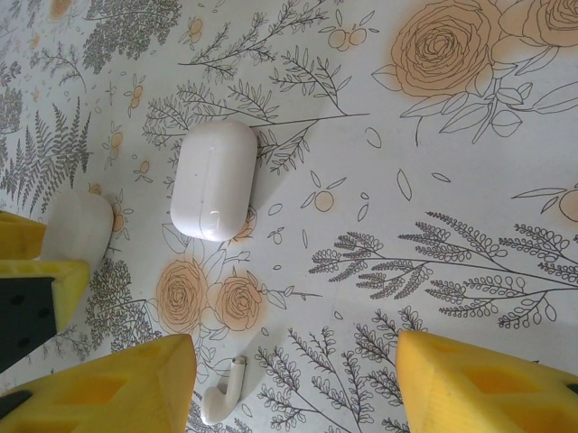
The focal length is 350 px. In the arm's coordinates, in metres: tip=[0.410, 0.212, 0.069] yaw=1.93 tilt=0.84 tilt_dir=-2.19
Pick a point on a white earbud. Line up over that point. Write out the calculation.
White earbud: pixel (218, 405)
Spot straight below the gripper: (366, 332)
Error right in the image ≈ -0.069 m
Error up in the image ≈ -0.034 m
Image right, in the arm's axes = (cos(yaw), sin(yaw)) = (cos(1.93), sin(1.93)) = (-0.352, 0.936)
Image up, in the arm's axes = (-sin(yaw), cos(yaw)) = (-0.936, -0.352)
Move = error right × image right + error up × image up = -0.069 × (-0.352, 0.936) + (-0.034) × (-0.936, -0.352) = (0.056, -0.053) m
Goal = tip + move = (0.410, 0.212) + (0.056, -0.053) = (0.466, 0.159) m
Distance to move = √(0.056² + (-0.053)²) = 0.077 m
Lined up to begin with (within 0.02 m)? 0.077 ≥ 0.02, so no
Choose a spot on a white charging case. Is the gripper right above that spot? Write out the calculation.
White charging case: pixel (213, 180)
Spot straight below the gripper: (366, 332)
Error right in the image ≈ -0.060 m
Error up in the image ≈ 0.066 m
Image right, in the arm's axes = (cos(yaw), sin(yaw)) = (cos(1.93), sin(1.93)) = (-0.352, 0.936)
Image up, in the arm's axes = (-sin(yaw), cos(yaw)) = (-0.936, -0.352)
Move = error right × image right + error up × image up = -0.060 × (-0.352, 0.936) + 0.066 × (-0.936, -0.352) = (-0.041, -0.079) m
Goal = tip + move = (0.410, 0.212) + (-0.041, -0.079) = (0.369, 0.133) m
Distance to move = √((-0.041)² + (-0.079)²) = 0.089 m
Lined up (within 0.02 m)? 0.089 ≥ 0.02, so no
